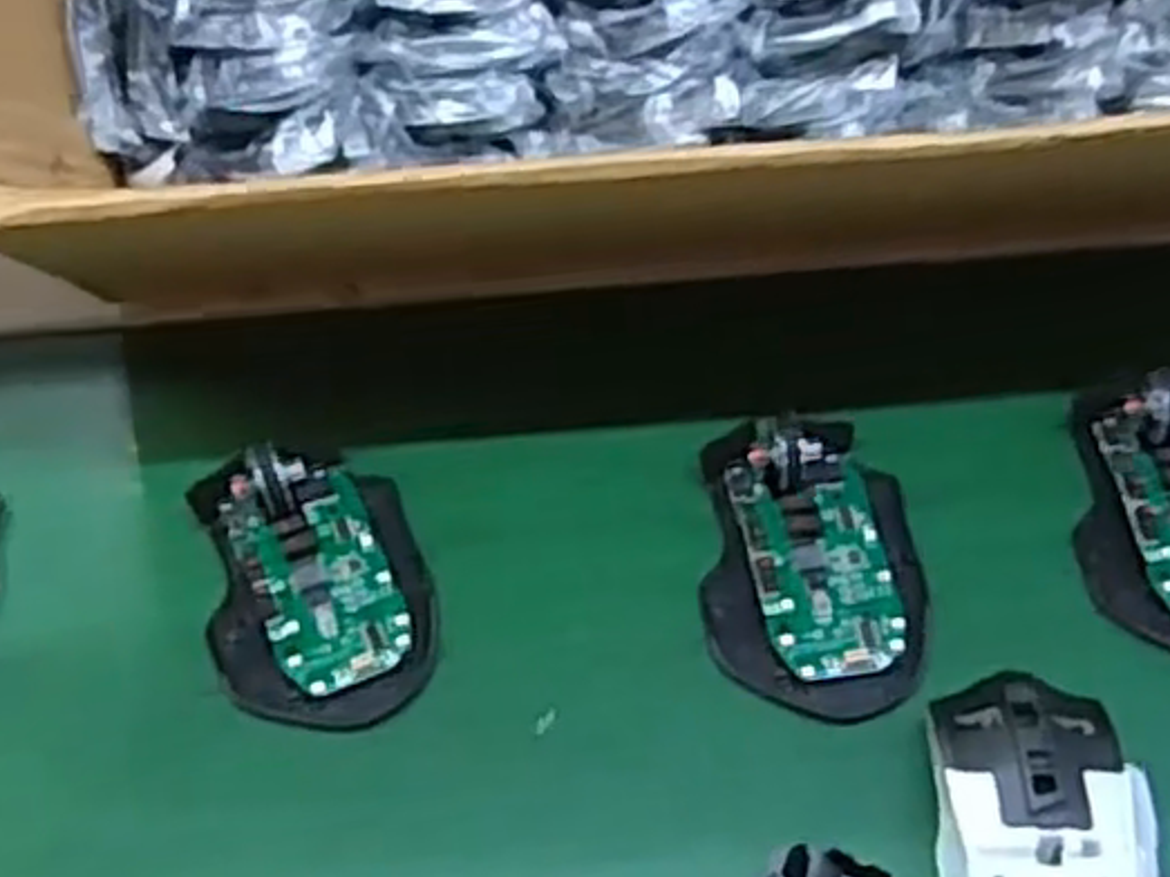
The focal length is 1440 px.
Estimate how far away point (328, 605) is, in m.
0.471
